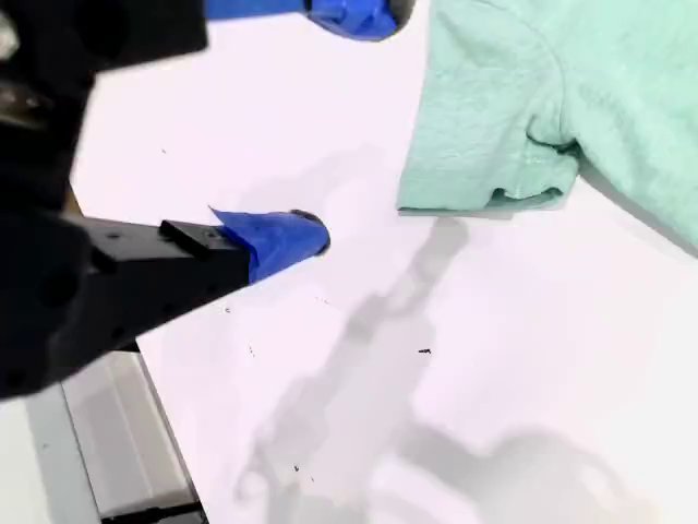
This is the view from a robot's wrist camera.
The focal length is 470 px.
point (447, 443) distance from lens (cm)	16.9
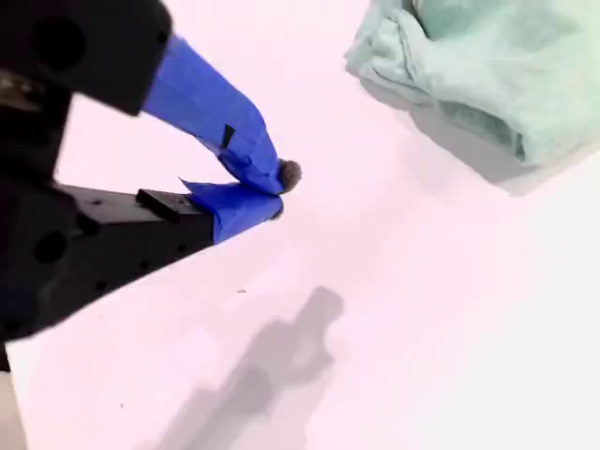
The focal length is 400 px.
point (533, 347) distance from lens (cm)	11.8
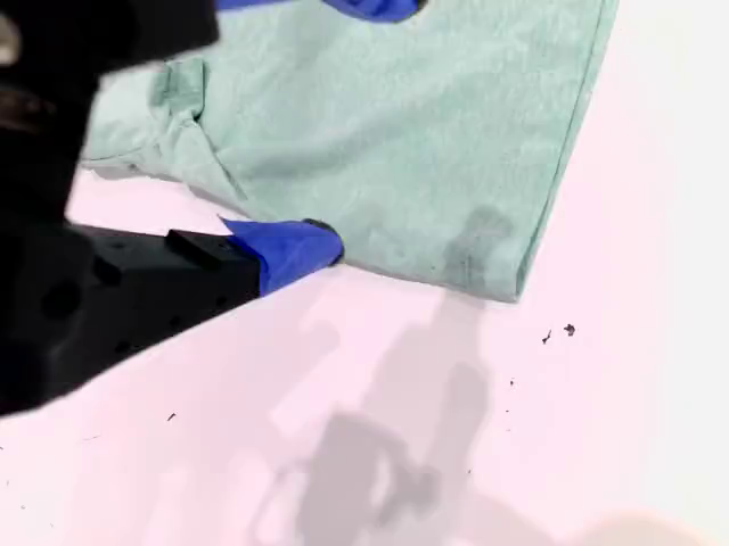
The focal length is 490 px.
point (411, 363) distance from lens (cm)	17.1
